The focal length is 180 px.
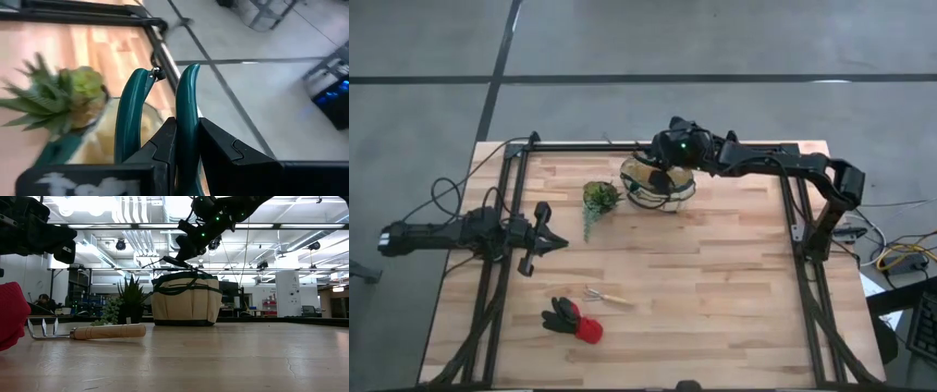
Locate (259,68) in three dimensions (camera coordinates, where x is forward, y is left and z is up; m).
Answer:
(2.213, -1.071, 0.352)

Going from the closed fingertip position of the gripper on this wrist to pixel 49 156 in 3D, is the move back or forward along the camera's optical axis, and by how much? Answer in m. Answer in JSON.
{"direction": "forward", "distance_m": 0.046}

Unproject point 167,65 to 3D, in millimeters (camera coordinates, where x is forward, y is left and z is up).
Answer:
(433, 17, 76)

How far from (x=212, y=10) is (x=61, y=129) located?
10.097 ft

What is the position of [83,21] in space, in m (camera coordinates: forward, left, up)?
(0.439, 0.225, 0.188)

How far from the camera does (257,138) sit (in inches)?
60.44

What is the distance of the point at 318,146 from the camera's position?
5.607 ft

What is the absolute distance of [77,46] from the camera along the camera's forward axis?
0.397 metres

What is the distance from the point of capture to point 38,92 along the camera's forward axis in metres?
0.197

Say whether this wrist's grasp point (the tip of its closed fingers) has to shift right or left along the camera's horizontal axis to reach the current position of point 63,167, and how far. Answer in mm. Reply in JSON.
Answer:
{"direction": "left", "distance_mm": 33}

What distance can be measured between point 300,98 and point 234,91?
93.3 centimetres

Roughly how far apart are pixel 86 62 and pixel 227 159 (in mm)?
389

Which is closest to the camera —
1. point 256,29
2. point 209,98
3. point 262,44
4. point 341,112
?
point 209,98

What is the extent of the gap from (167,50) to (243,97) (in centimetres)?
151.5

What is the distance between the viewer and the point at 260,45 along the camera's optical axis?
2601 mm

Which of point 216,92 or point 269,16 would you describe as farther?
point 269,16

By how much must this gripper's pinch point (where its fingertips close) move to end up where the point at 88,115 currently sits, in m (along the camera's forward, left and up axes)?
(0.118, 0.120, -0.005)

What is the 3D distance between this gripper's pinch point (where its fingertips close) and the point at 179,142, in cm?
2.0

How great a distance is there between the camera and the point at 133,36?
0.478m

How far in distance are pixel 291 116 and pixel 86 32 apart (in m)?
2.069

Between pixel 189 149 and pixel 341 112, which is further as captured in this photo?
pixel 341 112

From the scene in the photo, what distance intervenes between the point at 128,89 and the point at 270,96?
2.141m

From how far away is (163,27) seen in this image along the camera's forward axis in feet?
1.688

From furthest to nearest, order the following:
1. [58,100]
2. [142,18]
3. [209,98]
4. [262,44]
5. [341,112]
[262,44], [341,112], [209,98], [142,18], [58,100]

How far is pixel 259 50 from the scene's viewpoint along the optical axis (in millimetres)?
2499

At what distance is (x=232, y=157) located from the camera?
62mm

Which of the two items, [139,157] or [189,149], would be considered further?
[189,149]
